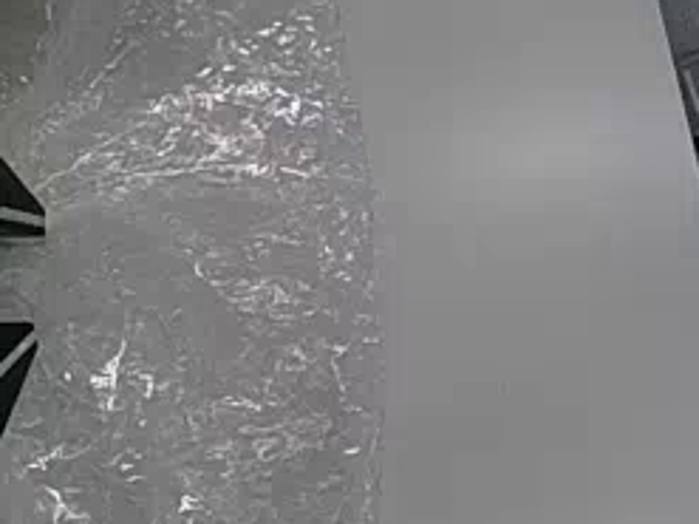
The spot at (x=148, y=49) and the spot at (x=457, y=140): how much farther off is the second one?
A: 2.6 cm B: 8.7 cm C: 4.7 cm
B: 8.7 cm
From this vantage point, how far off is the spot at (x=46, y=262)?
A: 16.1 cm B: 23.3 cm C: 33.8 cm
A: 16.1 cm
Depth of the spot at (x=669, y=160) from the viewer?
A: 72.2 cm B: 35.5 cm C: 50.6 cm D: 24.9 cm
B: 35.5 cm
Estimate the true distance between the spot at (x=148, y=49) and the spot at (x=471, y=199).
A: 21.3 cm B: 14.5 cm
B: 14.5 cm
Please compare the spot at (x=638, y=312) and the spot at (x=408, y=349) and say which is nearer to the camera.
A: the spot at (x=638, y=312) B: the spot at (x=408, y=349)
B: the spot at (x=408, y=349)
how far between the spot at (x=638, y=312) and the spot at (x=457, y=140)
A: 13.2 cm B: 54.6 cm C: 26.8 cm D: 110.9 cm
A: 13.2 cm
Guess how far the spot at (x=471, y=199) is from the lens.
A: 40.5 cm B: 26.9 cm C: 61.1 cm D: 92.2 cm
B: 26.9 cm
